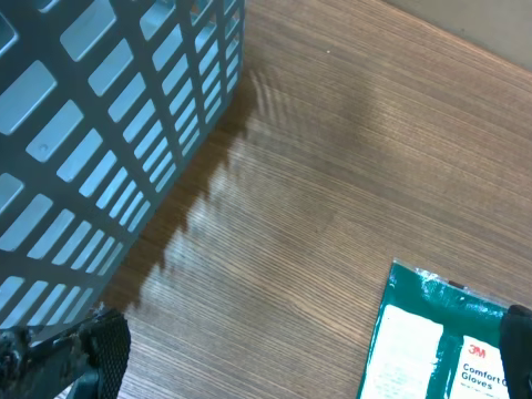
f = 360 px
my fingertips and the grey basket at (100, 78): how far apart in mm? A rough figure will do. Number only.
143
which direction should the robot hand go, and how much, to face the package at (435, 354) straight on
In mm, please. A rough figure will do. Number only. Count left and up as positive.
(-103, -185)
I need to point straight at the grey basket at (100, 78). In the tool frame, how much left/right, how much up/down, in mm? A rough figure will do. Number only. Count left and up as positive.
(95, 51)
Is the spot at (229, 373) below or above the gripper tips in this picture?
below
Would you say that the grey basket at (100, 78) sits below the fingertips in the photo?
no
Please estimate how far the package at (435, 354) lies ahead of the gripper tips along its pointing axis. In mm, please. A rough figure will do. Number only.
150
